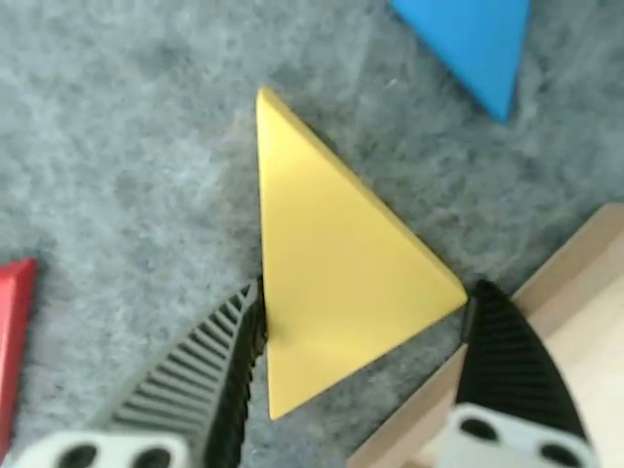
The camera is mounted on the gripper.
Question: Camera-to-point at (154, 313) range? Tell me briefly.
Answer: Its depth is about 4.8 in.

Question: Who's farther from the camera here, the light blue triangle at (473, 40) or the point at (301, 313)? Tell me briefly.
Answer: I'd go with the point at (301, 313).

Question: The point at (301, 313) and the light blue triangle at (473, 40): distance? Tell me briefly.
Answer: My estimate is 2.9 in.

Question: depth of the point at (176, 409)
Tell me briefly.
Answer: That's 3.2 in.

